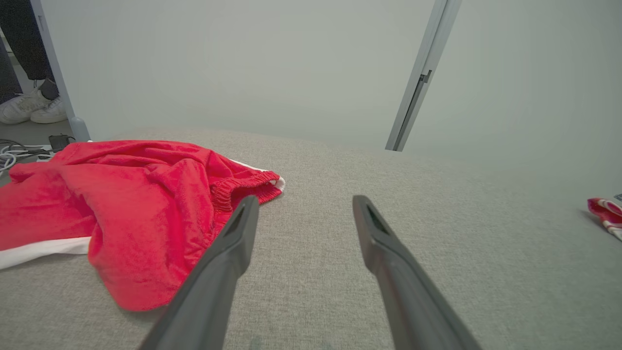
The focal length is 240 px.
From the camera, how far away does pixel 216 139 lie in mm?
355

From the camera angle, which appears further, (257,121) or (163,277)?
(257,121)

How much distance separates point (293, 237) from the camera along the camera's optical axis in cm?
21.6

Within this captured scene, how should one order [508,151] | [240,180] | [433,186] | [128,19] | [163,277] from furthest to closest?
[508,151]
[128,19]
[433,186]
[240,180]
[163,277]

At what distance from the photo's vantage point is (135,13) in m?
0.465

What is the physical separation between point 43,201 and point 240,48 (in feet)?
1.412

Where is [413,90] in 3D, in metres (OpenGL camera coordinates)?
(0.251, 0.189, -0.568)

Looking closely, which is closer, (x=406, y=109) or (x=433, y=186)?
(x=433, y=186)

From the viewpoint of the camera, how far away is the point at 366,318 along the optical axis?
16.7 cm

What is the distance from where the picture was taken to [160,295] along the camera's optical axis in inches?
5.49

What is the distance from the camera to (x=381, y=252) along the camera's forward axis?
7.7 centimetres

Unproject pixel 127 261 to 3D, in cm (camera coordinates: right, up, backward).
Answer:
(-11.3, -5.7, -14.6)

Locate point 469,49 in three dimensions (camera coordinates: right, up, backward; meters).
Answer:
(0.358, 0.268, -0.515)

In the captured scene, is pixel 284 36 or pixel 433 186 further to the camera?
pixel 284 36

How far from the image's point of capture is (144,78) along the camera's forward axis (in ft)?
1.788

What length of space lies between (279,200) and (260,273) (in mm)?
84

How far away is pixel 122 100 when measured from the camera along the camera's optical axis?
1.898 feet

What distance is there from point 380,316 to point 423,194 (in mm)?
167

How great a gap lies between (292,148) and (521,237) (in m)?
0.294

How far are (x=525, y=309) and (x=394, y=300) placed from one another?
21.0 centimetres

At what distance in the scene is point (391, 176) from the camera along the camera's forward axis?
0.314 m

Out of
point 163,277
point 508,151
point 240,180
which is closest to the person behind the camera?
point 163,277

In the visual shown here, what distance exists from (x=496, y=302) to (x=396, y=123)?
0.486 m
